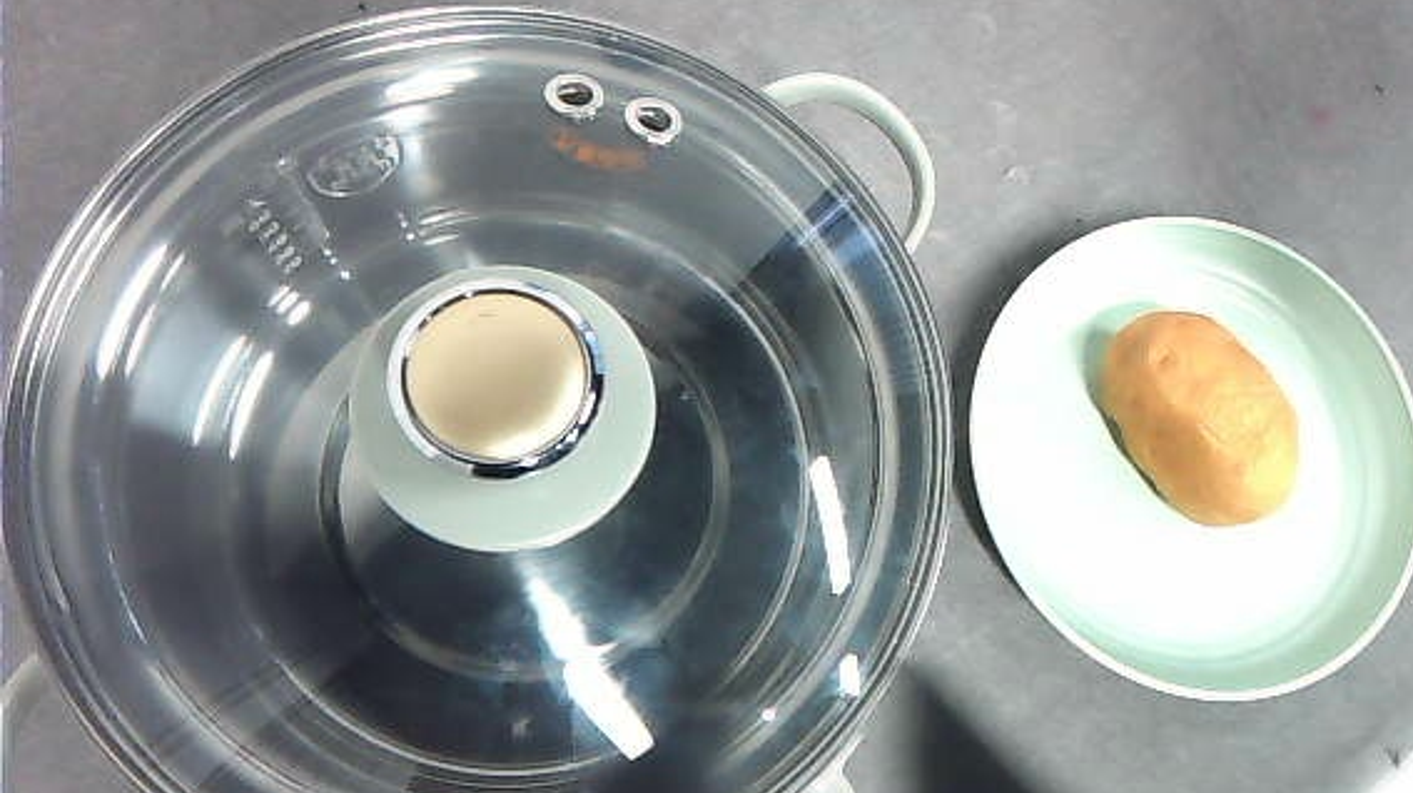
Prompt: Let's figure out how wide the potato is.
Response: 63 mm

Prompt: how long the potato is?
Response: 92 mm

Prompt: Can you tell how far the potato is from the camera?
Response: 442 mm

